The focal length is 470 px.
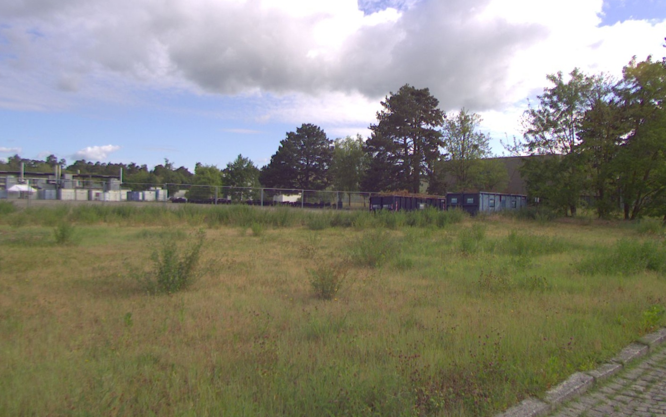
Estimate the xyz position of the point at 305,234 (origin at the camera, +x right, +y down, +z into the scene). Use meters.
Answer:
(-0.99, 0.91, 16.91)

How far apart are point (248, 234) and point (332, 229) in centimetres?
328

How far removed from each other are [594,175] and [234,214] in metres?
22.0

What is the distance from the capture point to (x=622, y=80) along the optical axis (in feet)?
95.1

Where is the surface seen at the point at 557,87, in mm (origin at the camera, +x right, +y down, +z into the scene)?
(16001, -8324, 33344)

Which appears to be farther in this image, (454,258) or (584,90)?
(584,90)

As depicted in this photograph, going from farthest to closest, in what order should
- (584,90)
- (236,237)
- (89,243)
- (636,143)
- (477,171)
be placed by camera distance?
(477,171)
(584,90)
(636,143)
(236,237)
(89,243)

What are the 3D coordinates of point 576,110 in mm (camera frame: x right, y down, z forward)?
(15985, -6140, 30695)

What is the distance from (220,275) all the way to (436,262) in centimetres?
459

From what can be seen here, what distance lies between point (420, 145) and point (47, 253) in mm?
60832

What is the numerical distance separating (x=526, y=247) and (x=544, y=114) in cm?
2535

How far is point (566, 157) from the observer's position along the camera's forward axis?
2916 centimetres

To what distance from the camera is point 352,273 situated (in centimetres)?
854

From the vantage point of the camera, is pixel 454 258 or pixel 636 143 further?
pixel 636 143

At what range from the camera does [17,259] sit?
992cm

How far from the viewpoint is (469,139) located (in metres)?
65.2

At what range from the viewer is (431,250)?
39.7 ft

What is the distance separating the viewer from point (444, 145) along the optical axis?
72105mm

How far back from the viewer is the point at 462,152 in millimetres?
67696

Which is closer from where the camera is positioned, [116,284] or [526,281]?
[116,284]

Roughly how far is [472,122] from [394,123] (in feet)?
37.7

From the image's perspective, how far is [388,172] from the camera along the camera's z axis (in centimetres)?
6528

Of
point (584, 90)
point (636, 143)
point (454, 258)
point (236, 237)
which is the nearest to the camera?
point (454, 258)
